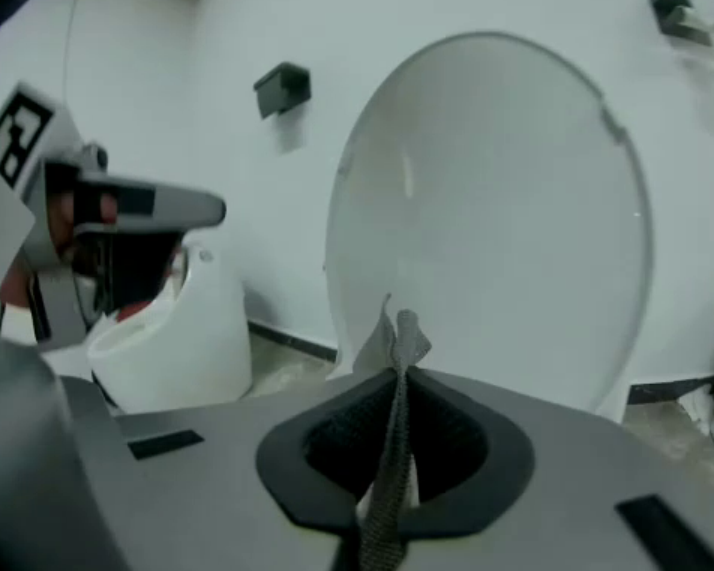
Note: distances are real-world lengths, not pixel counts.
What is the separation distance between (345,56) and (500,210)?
0.718m

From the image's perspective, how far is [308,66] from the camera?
0.574m

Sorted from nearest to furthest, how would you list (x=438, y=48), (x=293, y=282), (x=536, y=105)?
(x=536, y=105) → (x=438, y=48) → (x=293, y=282)

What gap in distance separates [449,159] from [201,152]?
154.0 centimetres

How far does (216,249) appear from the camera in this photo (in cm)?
80.1

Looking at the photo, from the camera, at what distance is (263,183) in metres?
0.876

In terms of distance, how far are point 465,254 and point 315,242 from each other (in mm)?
664

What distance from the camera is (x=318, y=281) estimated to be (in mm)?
869

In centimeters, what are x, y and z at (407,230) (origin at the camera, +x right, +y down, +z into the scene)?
(5.6, -6.3, 24.7)

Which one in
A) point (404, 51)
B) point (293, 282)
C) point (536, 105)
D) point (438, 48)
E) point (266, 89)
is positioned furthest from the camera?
point (293, 282)

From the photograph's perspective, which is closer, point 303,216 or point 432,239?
point 432,239

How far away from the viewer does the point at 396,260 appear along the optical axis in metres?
0.265

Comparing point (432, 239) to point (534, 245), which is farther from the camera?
point (432, 239)

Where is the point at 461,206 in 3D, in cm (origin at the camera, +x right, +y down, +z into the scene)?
(10.3, -7.9, 20.1)

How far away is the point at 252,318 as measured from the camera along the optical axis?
1.286m

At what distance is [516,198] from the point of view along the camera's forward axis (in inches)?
6.39

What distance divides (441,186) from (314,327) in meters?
0.873

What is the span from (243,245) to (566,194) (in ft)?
3.992

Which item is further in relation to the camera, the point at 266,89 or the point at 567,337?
the point at 266,89

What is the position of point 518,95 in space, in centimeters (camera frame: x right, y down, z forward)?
(14.3, -17.5, 13.2)

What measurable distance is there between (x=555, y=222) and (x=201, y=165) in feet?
5.411

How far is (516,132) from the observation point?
145mm

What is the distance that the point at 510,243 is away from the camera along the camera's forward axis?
17.6 cm
